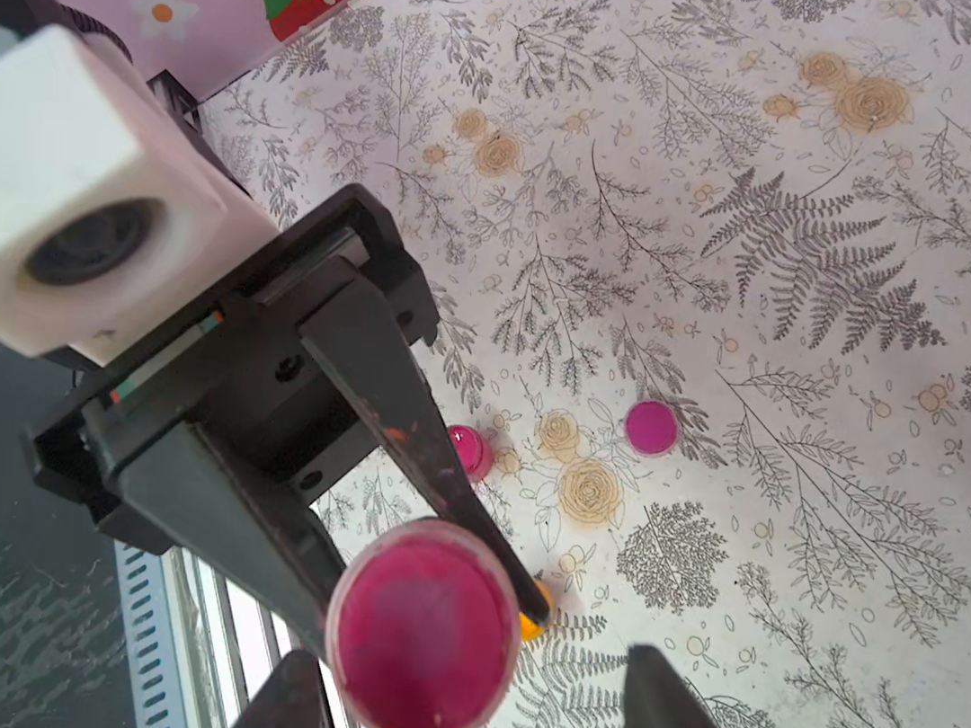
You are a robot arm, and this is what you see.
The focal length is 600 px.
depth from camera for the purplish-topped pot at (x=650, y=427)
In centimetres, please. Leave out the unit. 37.7
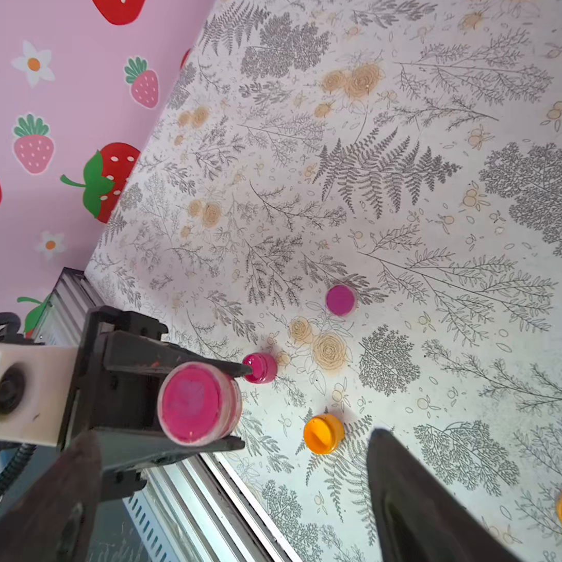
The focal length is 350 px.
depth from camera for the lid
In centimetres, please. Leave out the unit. 15.0
